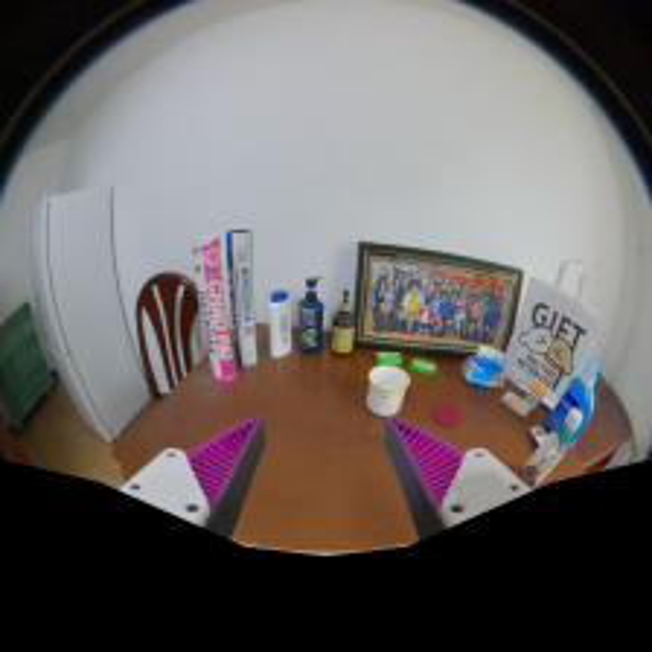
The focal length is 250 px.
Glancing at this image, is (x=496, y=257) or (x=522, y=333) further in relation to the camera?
(x=496, y=257)

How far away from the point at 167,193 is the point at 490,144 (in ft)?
4.187

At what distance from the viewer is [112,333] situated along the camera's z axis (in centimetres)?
101.9

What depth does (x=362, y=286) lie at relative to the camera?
0.791 meters

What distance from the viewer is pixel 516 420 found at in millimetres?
516

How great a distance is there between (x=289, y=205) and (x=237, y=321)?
0.429 meters

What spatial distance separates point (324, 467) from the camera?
1.438 feet

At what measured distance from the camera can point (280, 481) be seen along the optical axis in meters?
0.402

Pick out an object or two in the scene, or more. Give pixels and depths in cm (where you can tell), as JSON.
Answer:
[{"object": "white cup", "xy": [388, 388]}, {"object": "wooden chair", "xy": [170, 327], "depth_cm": 88.1}, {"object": "round wooden table", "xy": [307, 467], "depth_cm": 43.7}]

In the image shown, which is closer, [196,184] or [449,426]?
[449,426]

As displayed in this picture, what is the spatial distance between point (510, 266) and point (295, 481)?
95.7cm

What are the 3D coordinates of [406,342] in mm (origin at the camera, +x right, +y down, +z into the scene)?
(264, 59, 830)

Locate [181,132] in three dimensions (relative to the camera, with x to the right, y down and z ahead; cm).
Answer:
(-60.4, -79.7, 67.1)

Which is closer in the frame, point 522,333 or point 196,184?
point 522,333

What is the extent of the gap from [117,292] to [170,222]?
58.4 centimetres

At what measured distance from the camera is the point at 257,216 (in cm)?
81.4

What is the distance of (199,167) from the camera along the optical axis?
0.747m

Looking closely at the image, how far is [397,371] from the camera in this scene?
0.601 m
